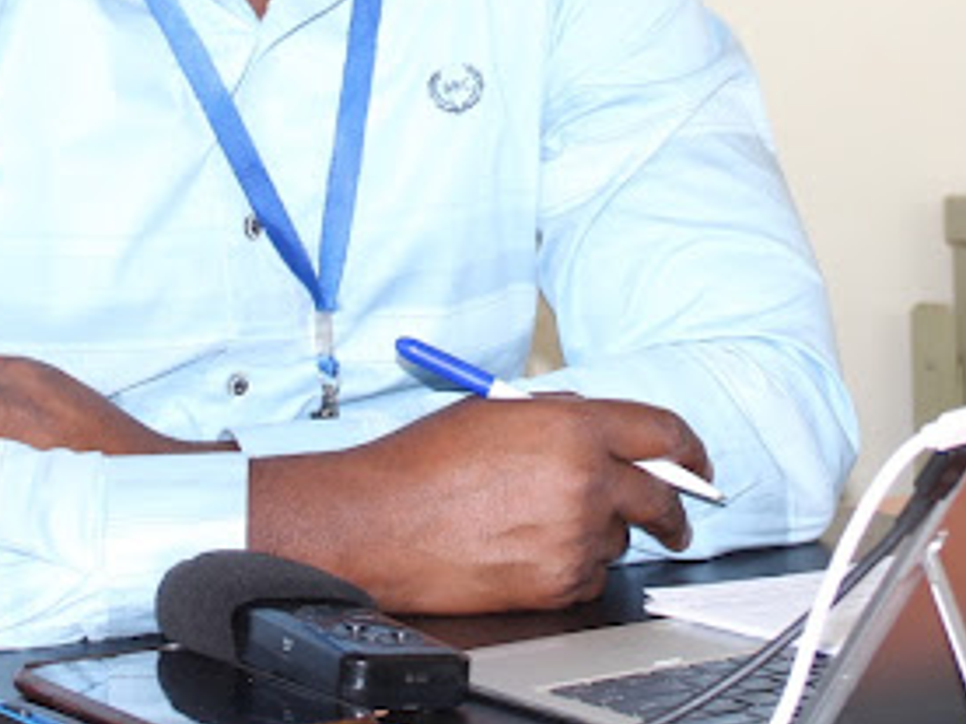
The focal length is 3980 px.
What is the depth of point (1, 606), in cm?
135.6
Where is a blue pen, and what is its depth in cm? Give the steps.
Pixel: (519, 393)
Endpoints: (397, 341), (719, 498)
Size in the image = √((719 − 397)² + (498 − 341)²) = 358 px
Real size ≈ 13.1 cm
Depth = focal length × real size ÷ size in the image = 3980 × 13.1 ÷ 358 = 145.6 cm
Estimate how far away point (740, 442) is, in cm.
154.8
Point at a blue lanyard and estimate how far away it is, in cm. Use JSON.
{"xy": [239, 127], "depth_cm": 162.4}
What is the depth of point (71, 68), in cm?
161.6
